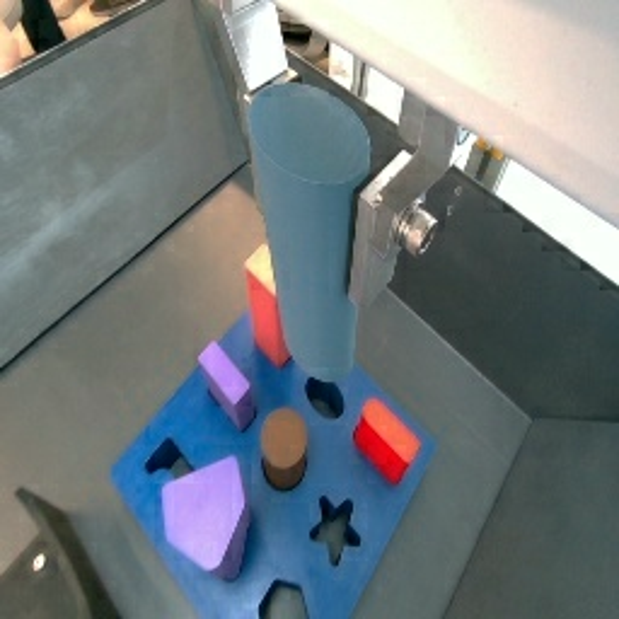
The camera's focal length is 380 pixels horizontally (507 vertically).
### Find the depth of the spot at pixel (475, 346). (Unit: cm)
About 45.5 cm.

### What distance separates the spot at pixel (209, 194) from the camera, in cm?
About 58.3 cm.

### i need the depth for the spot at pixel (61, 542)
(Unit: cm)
About 33.0 cm.

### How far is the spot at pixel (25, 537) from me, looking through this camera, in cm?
About 37.6 cm.

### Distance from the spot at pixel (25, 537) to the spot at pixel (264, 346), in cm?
About 27.9 cm.

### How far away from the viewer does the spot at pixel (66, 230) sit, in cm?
About 48.2 cm.

